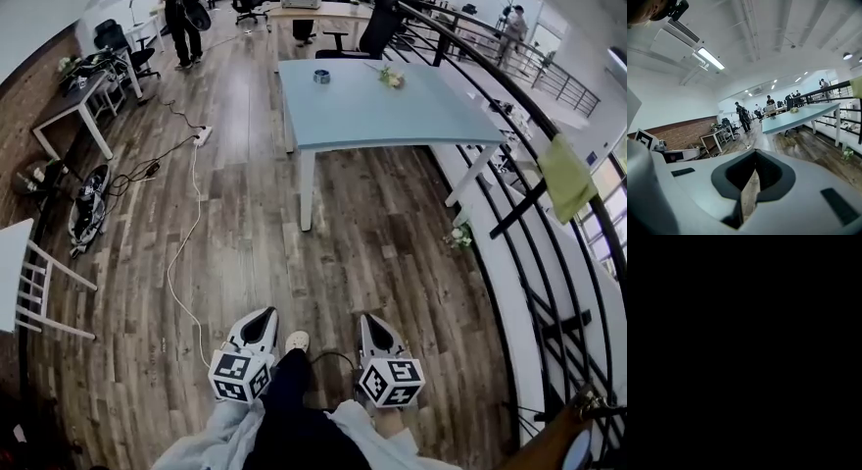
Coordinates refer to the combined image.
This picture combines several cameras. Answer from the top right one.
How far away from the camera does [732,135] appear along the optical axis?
3.283 meters

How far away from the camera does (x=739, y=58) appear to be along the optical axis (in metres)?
2.522

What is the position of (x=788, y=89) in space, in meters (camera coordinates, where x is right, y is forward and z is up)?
(3.501, 4.701, 2.321)

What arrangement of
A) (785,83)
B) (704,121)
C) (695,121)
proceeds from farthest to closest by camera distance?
(785,83) → (704,121) → (695,121)

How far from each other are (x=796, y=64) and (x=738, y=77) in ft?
9.962

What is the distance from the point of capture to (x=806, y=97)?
4.513 ft

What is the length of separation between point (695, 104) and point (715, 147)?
2.005 metres

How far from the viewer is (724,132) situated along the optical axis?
342.0 cm

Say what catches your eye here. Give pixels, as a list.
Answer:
- table (776, 124)

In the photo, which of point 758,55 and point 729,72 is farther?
point 729,72

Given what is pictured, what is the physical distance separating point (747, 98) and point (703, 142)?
4.719 m

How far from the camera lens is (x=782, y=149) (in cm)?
127.4

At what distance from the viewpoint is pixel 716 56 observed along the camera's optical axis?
2021mm

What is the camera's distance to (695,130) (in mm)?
2379

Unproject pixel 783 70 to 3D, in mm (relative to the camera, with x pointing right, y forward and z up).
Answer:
(1786, 2570, 2224)

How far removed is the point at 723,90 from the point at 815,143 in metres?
4.139

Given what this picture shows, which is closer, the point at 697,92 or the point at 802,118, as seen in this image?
the point at 802,118

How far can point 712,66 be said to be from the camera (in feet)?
8.016
